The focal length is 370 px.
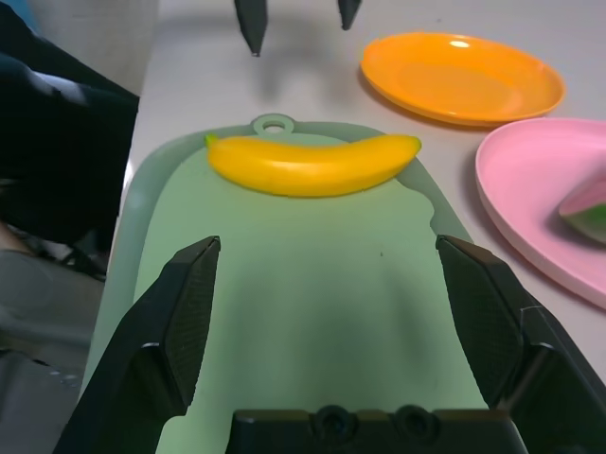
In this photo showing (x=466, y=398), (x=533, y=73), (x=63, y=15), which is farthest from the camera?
(x=63, y=15)

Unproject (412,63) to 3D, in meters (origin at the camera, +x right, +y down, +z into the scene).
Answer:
(0.131, -0.187, 0.425)

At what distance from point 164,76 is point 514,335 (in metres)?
0.41

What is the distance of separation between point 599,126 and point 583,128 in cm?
1.1

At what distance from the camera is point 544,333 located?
0.257ft

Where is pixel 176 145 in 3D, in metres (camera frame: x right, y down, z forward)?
(-0.098, -0.066, 0.300)

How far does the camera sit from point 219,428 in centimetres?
15.3

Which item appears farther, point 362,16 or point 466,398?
point 362,16

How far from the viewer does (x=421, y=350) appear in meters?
0.18

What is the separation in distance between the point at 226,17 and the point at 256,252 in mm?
435

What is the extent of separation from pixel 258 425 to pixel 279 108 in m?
0.33

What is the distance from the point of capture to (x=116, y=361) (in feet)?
0.24

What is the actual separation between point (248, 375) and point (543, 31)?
1.921 ft

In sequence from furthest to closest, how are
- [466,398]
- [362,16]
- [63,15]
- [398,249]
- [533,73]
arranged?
[63,15] > [362,16] > [533,73] > [398,249] > [466,398]

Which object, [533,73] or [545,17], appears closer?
[533,73]

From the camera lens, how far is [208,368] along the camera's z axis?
0.17 metres

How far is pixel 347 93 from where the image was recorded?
37.7 cm

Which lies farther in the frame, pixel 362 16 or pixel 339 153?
pixel 362 16

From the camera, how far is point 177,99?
0.36 meters

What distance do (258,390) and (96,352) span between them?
7.9 cm

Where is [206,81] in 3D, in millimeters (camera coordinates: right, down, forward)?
(-95, -151, 386)

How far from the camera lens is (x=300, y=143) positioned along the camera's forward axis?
30.4cm

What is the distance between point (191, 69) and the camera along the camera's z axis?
0.41 meters
